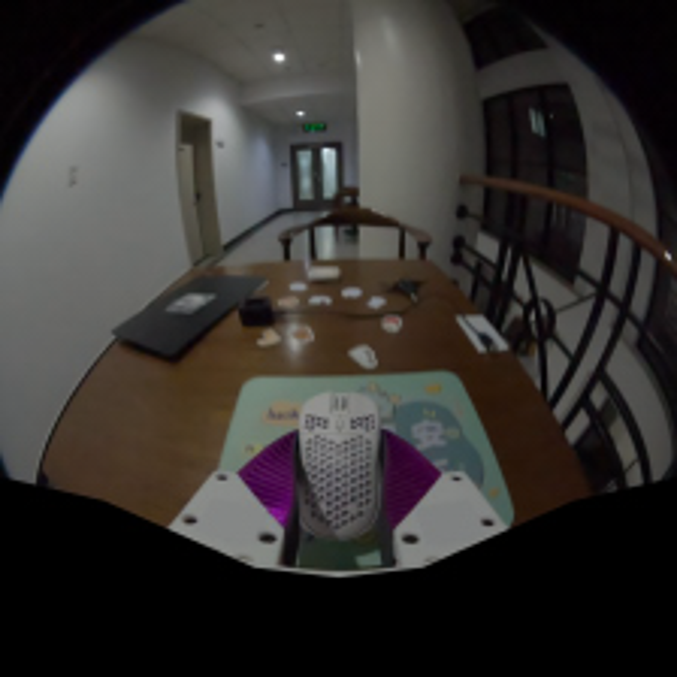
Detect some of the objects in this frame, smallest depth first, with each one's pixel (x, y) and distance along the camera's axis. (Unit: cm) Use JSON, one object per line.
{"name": "green mouse pad", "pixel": [430, 409], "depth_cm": 26.8}
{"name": "small paper sticker", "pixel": [364, 355], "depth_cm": 35.6}
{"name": "small paper sticker", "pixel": [270, 336], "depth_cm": 39.5}
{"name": "small paper sticker", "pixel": [300, 333], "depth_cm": 40.2}
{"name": "black laptop", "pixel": [170, 324], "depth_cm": 41.0}
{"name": "black power adapter", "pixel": [255, 312], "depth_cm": 41.5}
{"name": "small paper sticker", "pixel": [391, 324], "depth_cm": 41.9}
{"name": "wooden chair", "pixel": [343, 216], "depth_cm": 127.5}

